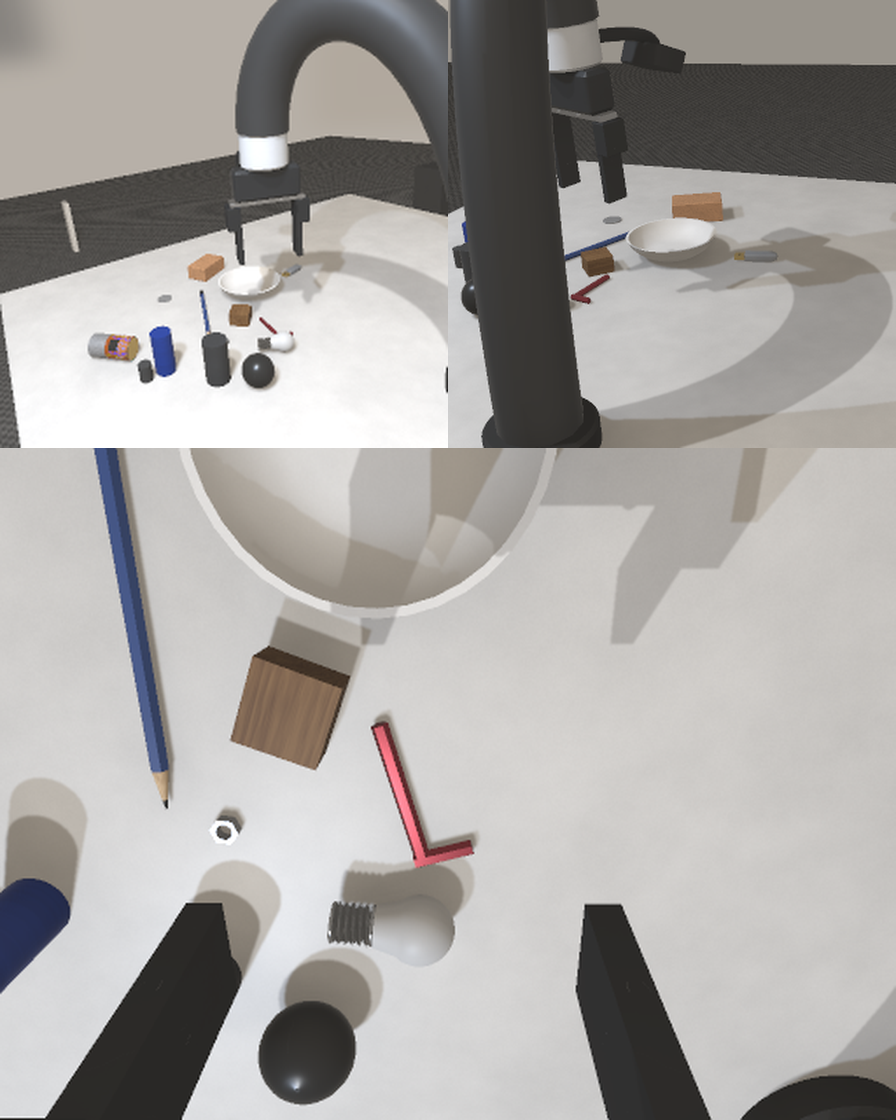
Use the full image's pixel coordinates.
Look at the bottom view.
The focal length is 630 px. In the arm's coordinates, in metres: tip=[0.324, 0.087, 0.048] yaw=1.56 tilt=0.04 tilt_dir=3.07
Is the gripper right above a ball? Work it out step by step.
Ball: at (306, 1052)
Spot straight below the gripper: (424, 766)
Error right in the picture ~ -0.046 m
Error up in the picture ~ -0.106 m
Picture right, in the arm's axes = (cos(yaw), sin(yaw)) = (cos(1.56), sin(1.56)) = (0.011, 1.000)
Picture up, in the arm's axes = (-sin(yaw), cos(yaw)) = (-1.000, 0.011)
Move = error right * picture right + error up * picture up = -0.046 * (0.011, 1.000) + (-0.106) * (-1.000, 0.011) = (0.105, -0.047) m
New position = tip + move = (0.324, 0.087) + (0.105, -0.047) = (0.429, 0.040) m
Distance to move = sqrt(0.105**2 + (-0.047)**2) = 0.115 m
Lined up (within 0.02 m)? 0.115 >= 0.02, so no
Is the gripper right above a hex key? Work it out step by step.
Hex key: at (408, 806)
Spot straight below the gripper: (424, 766)
Error right in the picture ~ -0.006 m
Error up in the picture ~ -0.013 m
Picture right, in the arm's axes = (cos(yaw), sin(yaw)) = (cos(1.56), sin(1.56)) = (0.011, 1.000)
Picture up, in the arm's axes = (-sin(yaw), cos(yaw)) = (-1.000, 0.011)
Move = error right * picture right + error up * picture up = -0.006 * (0.011, 1.000) + (-0.013) * (-1.000, 0.011) = (0.013, -0.006) m
New position = tip + move = (0.324, 0.087) + (0.013, -0.006) = (0.337, 0.081) m
Distance to move = sqrt(0.013**2 + (-0.006)**2) = 0.014 m
Lined up (within 0.02 m)? 0.014 < 0.02, so yes
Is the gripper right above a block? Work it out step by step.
Block: at (289, 707)
Spot straight below the gripper: (424, 766)
Error right in the picture ~ -0.043 m
Error up in the picture ~ 0.029 m
Picture right, in the arm's axes = (cos(yaw), sin(yaw)) = (cos(1.56), sin(1.56)) = (0.011, 1.000)
Picture up, in the arm's axes = (-sin(yaw), cos(yaw)) = (-1.000, 0.011)
Move = error right * picture right + error up * picture up = -0.043 * (0.011, 1.000) + 0.029 * (-1.000, 0.011) = (-0.029, -0.043) m
New position = tip + move = (0.324, 0.087) + (-0.029, -0.043) = (0.295, 0.044) m
Distance to move = sqrt((-0.029)**2 + (-0.043)**2) = 0.052 m
Lined up (within 0.02 m)? 0.052 >= 0.02, so no
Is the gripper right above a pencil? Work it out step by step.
Pencil: at (133, 613)
Spot straight below the gripper: (424, 766)
Error right in the picture ~ -0.096 m
Error up in the picture ~ 0.058 m
Picture right, in the arm's axes = (cos(yaw), sin(yaw)) = (cos(1.56), sin(1.56)) = (0.011, 1.000)
Picture up, in the arm's axes = (-sin(yaw), cos(yaw)) = (-1.000, 0.011)
Move = error right * picture right + error up * picture up = -0.096 * (0.011, 1.000) + 0.058 * (-1.000, 0.011) = (-0.059, -0.095) m
New position = tip + move = (0.324, 0.087) + (-0.059, -0.095) = (0.265, -0.008) m
Distance to move = sqrt((-0.059)**2 + (-0.095)**2) = 0.112 m
Lined up (within 0.02 m)? 0.112 >= 0.02, so no
